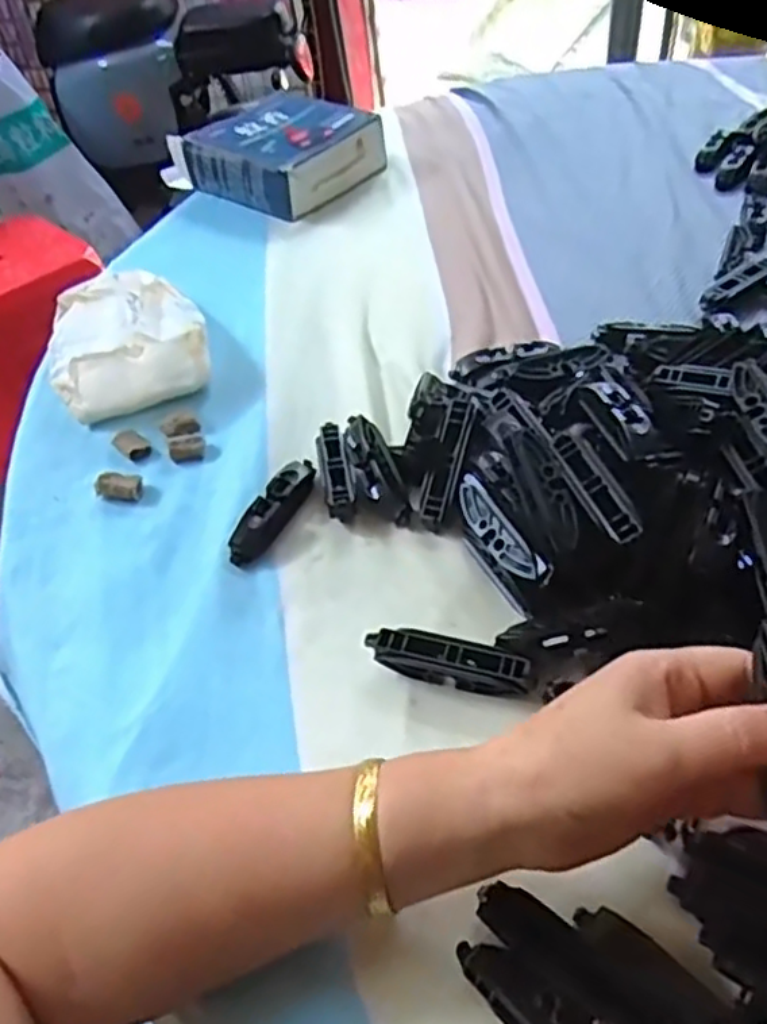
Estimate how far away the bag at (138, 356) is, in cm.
59.5
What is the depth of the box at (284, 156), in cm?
78.8
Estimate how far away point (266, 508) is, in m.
0.47
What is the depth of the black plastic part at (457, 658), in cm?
39.2
